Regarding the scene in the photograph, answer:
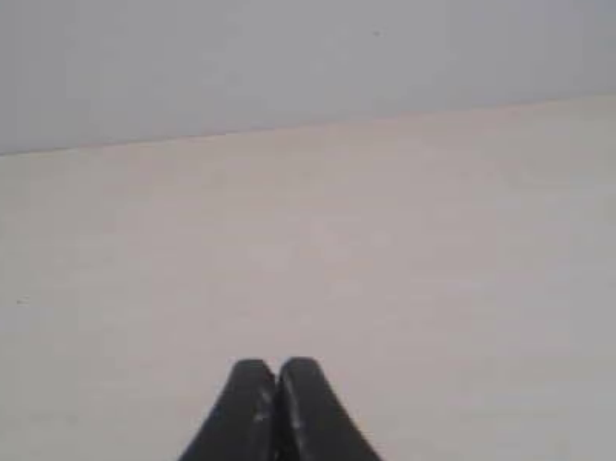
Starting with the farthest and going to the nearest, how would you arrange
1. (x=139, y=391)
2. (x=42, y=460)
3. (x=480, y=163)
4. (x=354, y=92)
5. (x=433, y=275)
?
(x=354, y=92) → (x=480, y=163) → (x=433, y=275) → (x=139, y=391) → (x=42, y=460)

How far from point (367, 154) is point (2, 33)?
31.7cm

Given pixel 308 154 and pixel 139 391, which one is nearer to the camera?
pixel 139 391

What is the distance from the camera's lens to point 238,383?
0.351 feet

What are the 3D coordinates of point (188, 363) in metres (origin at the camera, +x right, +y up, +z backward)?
(-0.066, -0.073, -0.419)

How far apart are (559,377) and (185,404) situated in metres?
0.193

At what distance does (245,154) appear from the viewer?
2.092 ft

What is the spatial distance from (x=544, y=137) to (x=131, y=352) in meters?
0.386

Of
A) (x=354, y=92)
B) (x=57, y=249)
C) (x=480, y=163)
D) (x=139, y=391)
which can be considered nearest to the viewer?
(x=139, y=391)

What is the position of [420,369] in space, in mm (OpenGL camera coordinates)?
(59, -73, -407)

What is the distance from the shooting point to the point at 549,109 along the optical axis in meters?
0.675

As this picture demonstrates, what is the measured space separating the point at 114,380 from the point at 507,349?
0.699 feet

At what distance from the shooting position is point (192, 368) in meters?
0.417

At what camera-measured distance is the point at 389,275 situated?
1.569 feet

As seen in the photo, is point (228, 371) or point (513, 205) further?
point (513, 205)

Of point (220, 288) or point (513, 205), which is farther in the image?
point (513, 205)

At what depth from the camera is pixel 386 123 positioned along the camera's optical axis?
67.4cm

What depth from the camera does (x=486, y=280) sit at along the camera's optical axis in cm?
47.0

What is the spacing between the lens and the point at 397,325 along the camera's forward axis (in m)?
0.438

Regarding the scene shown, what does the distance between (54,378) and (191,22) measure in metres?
0.326

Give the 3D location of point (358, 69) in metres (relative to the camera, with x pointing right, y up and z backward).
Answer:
(0.044, 0.139, -0.652)

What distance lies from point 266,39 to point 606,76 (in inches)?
11.78

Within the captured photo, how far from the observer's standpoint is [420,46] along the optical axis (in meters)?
0.645
